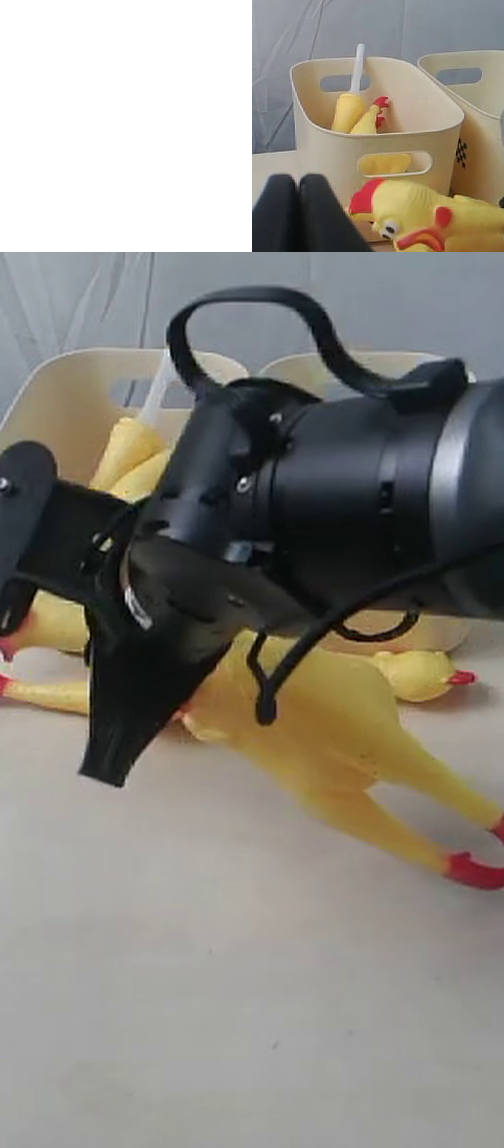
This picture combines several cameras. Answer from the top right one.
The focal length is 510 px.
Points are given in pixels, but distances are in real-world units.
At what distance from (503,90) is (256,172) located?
400 mm

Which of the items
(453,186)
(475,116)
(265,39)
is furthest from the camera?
(265,39)

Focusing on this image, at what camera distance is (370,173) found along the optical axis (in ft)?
1.91

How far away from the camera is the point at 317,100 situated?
0.75m

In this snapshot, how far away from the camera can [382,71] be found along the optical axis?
768 millimetres

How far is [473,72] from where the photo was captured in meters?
0.85

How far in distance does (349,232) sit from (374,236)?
0.52 meters

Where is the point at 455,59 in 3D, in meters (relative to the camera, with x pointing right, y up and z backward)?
(0.117, 0.103, -0.811)

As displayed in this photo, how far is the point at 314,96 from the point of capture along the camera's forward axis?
0.75 m

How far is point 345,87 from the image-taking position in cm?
78.1

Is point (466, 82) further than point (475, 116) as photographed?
Yes

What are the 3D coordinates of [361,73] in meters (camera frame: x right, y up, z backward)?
(-0.023, 0.075, -0.742)

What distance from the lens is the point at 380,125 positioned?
758mm

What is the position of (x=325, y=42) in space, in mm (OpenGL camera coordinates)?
(-88, 143, -874)

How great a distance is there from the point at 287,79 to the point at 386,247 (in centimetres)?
39.3

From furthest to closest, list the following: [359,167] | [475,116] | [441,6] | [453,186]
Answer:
[441,6] → [453,186] → [475,116] → [359,167]

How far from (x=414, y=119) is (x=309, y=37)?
25.5 centimetres

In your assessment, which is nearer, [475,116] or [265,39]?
[475,116]

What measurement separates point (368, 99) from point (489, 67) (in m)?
0.20

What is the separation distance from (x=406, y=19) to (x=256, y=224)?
841 mm

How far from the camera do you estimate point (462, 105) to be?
0.63m

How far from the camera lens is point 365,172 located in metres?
0.57
